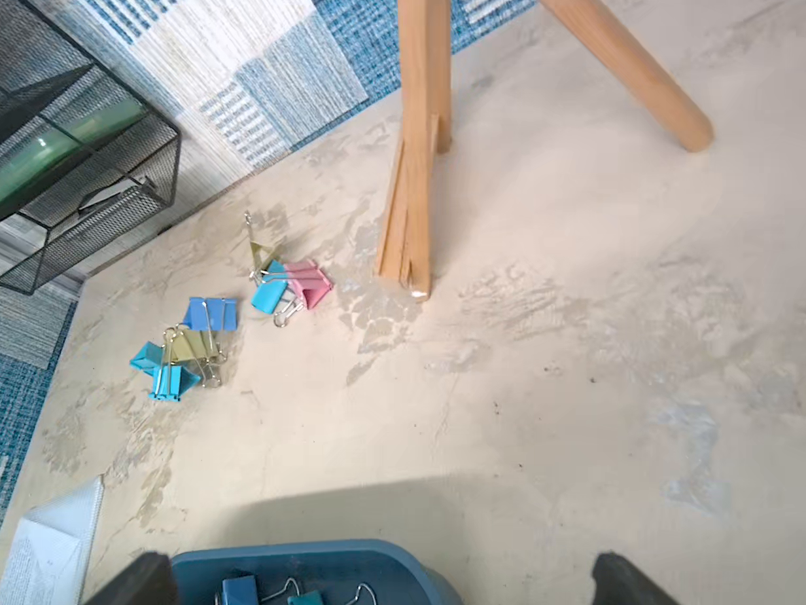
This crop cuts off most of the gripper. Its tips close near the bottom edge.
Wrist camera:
L/R of the pink clip near (311, 284) w.r.t. gripper: left
range to the wooden stand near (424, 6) from gripper tips: 0.229 m
forward gripper travel left to the pink clip near (311, 284): 0.347 m
